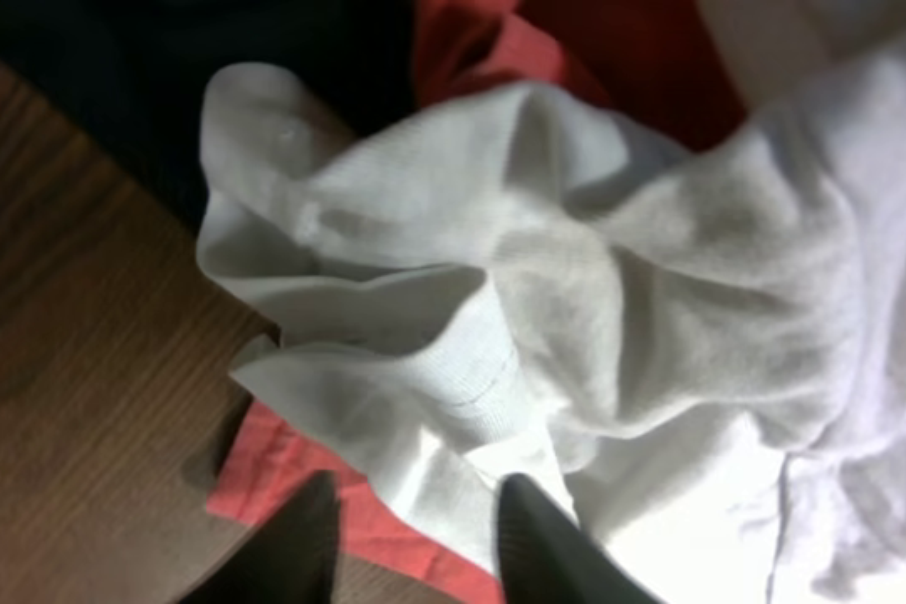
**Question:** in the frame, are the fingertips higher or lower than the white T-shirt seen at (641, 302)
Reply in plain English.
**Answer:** In the frame, the fingertips appear lower than the white T-shirt seen at (641, 302).

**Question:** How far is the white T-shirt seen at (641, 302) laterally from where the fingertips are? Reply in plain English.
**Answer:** The side-to-side move that centers the gripper on the white T-shirt seen at (641, 302) is 3.1 cm right.

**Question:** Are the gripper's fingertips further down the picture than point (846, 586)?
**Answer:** No.

